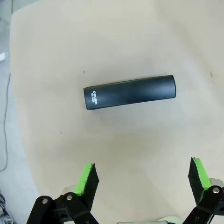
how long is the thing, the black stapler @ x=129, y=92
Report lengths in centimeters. about 11 cm
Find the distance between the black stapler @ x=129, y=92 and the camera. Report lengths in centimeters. about 19 cm
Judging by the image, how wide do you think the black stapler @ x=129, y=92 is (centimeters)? about 3 cm
